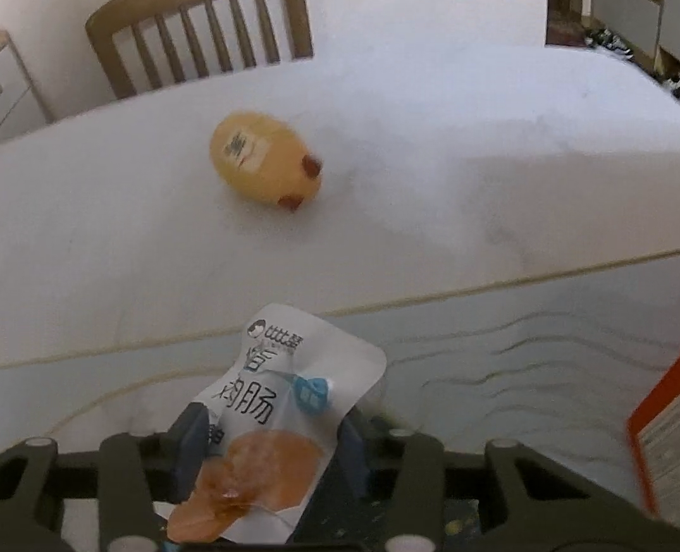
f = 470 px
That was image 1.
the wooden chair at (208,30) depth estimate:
85.2 cm
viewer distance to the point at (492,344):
20.2 cm
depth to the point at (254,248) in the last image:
25.4 cm
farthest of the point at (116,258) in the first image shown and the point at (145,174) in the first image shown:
the point at (145,174) in the first image shown
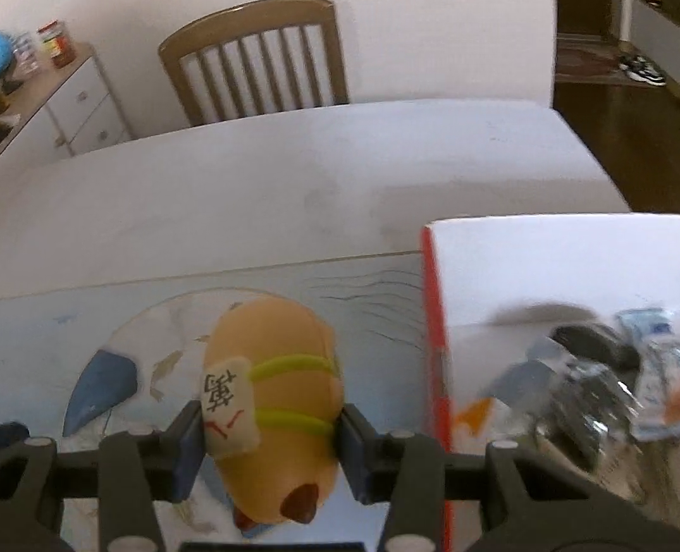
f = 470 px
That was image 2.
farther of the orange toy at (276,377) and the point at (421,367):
the point at (421,367)
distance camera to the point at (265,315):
11.9 cm
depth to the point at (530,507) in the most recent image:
6.5 cm
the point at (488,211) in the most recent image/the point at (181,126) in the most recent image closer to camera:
the point at (488,211) in the most recent image
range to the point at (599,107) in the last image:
190.2 cm
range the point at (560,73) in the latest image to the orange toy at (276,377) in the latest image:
251.9 cm
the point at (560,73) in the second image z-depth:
207.4 cm
